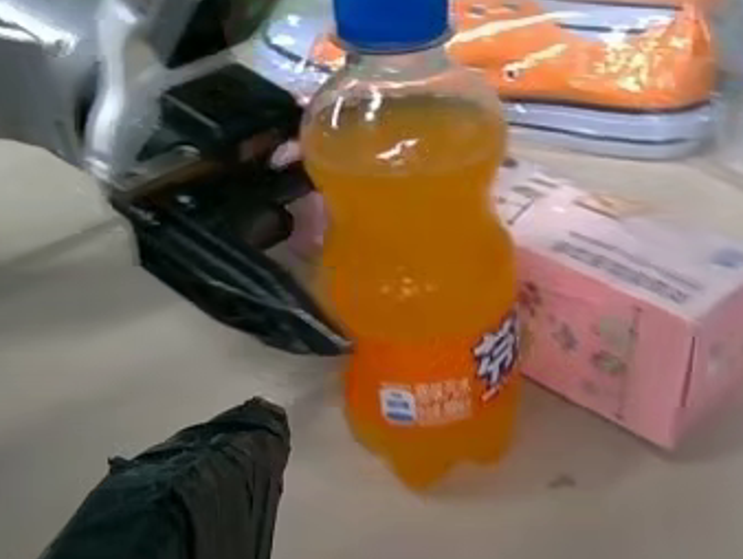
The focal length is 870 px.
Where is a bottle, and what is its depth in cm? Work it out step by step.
Pixel: (403, 128)
Endpoints: (327, 230), (495, 212)
Size in pixels = √((495 − 327)² + (230 − 212)²) = 169 px
True size ≈ 4.7 cm
Distance from the camera = focal length × true size / size in pixels = 870 × 4.7 / 169 = 24.2 cm
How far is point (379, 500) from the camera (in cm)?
27.8
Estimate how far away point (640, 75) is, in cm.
43.1
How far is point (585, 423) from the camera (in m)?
0.301
